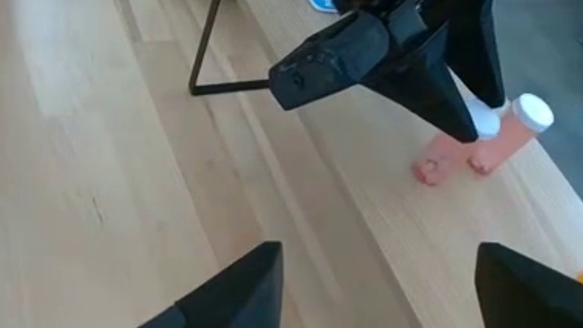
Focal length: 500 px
When adding a border on one side to centre the bottle at pixel (528,115), which side gets the border, right or left? Return JSON. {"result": "right"}
Would a small rightward shift of the gripper, as seen by the wrist camera, take it away from or toward the bottle at pixel (528,115)? Return JSON. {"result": "toward"}
